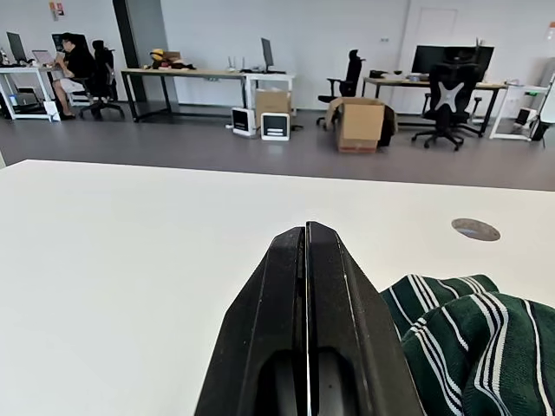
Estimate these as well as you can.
**Tell me the distance from the camera to the surface at <127, 282>. I need it in cm.**
About 23.9 cm.

**Depth of the surface at <188, 173> from the viewer? I need it in cm.**
About 45.4 cm.

**Estimate the distance from the camera to the surface at <62, 302>. I need it in cm.**
About 21.9 cm.

